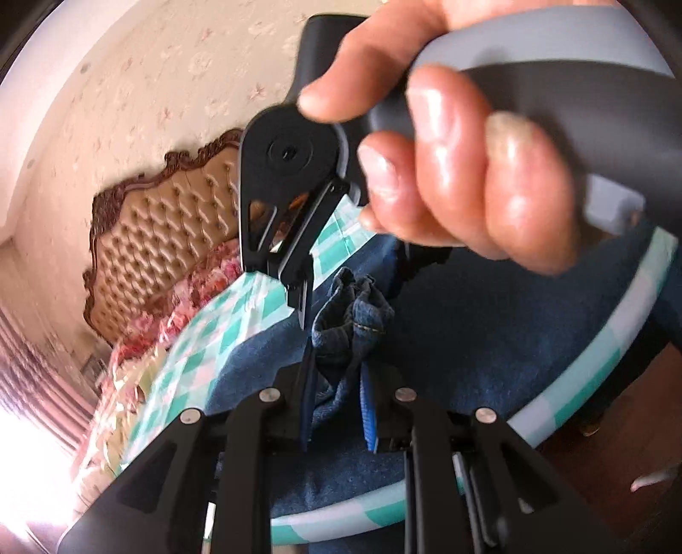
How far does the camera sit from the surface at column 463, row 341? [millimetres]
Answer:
142 mm.
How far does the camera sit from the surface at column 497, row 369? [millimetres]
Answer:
116 mm.
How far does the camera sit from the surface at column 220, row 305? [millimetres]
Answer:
607 mm.
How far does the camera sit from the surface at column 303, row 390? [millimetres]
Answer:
87 mm.
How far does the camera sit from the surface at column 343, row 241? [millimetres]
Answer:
387 mm.
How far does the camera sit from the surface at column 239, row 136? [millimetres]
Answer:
1282 mm.
